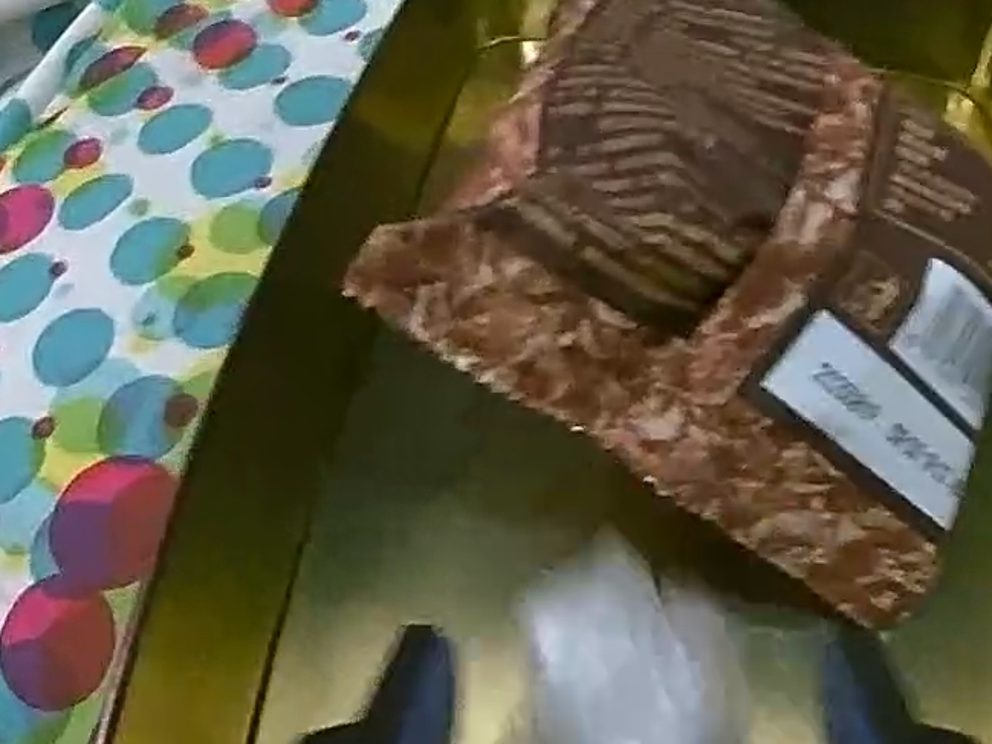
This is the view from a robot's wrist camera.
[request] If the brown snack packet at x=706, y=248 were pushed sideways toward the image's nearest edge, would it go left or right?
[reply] right
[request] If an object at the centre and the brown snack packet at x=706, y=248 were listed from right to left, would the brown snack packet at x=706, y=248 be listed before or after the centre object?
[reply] before
